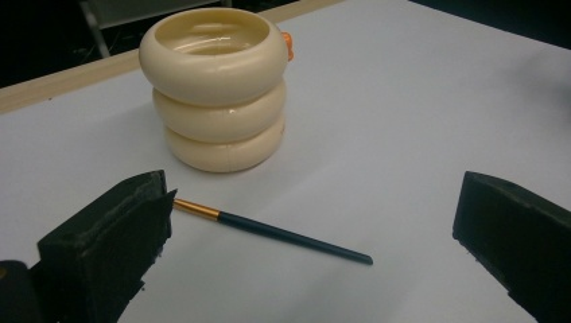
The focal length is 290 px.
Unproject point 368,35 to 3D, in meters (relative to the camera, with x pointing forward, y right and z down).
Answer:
(0.445, 0.126, -0.193)

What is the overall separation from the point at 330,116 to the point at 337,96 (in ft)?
0.130

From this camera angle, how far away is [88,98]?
304 mm

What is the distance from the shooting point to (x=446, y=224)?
0.221 metres

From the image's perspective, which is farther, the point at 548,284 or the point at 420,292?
the point at 420,292

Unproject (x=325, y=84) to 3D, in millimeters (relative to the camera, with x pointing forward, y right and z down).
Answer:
(347, 47, -92)

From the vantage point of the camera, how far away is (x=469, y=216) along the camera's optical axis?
79 millimetres

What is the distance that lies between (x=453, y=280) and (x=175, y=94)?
0.217 m

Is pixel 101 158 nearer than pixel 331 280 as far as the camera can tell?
No

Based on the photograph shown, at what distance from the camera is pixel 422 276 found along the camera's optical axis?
19.3cm

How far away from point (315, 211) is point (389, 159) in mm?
93

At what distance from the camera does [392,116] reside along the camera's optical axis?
12.26 inches

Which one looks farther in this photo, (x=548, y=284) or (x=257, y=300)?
(x=257, y=300)

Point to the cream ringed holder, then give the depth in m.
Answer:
(217, 88), 0.180 m

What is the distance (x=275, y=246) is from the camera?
0.201 meters

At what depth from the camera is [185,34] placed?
0.234m

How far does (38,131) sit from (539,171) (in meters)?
0.462

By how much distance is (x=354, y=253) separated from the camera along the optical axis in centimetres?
19.7

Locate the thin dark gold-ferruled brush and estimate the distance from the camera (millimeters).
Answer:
(270, 229), 204 millimeters
